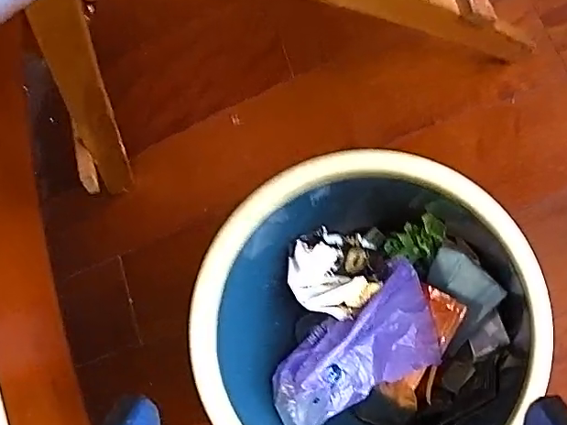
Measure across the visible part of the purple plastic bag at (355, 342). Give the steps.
Real span ≈ 14.1 cm
Opposite edges: (272, 388), (429, 303)
Apparent span = sqrt((429 - 272)^2 + (388 - 303)^2) = 179 px
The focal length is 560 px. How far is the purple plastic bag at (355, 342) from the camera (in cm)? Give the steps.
Distance from the camera = focal length * real span / apparent span = 560 * 14.1 / 179 = 44.1 cm
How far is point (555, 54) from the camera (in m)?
0.557
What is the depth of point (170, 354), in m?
0.643
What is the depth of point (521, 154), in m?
0.562
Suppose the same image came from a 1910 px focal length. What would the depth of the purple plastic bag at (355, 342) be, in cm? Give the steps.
Distance from the camera = focal length * real span / apparent span = 1910 * 14.1 / 179 = 150.5 cm
